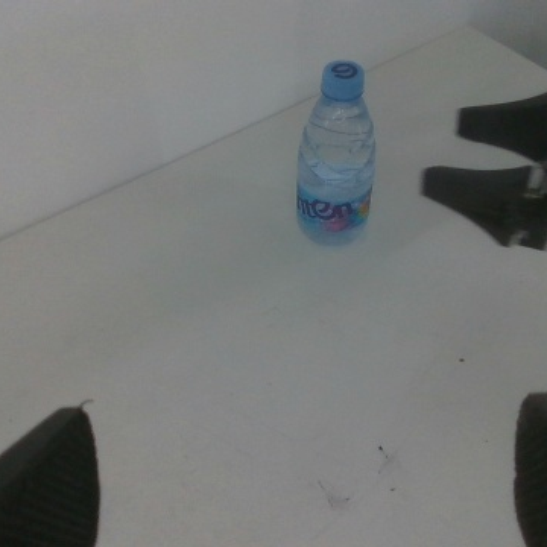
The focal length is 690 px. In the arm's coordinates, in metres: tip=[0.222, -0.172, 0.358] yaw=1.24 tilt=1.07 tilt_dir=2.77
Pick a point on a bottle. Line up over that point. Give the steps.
Bottle: at (336, 152)
Spot straight below the gripper: below the picture
Error right in the picture ≈ 0.053 m
Error up in the picture ≈ 0.369 m
Picture right, in the arm's axes = (cos(yaw), sin(yaw)) = (cos(1.24), sin(1.24)) = (0.325, 0.946)
Picture up, in the arm's axes = (-sin(yaw), cos(yaw)) = (-0.946, 0.325)
Move = error right · picture right + error up · picture up = 0.053 · (0.325, 0.946) + 0.369 · (-0.946, 0.325) = (-0.332, 0.170) m
Goal = tip + move = (0.222, -0.172) + (-0.332, 0.170) = (-0.110, -0.002) m
Distance to move = √((-0.332)² + 0.170²) = 0.373 m
Lined up already (within 0.02 m)? 0.373 ≥ 0.02, so no
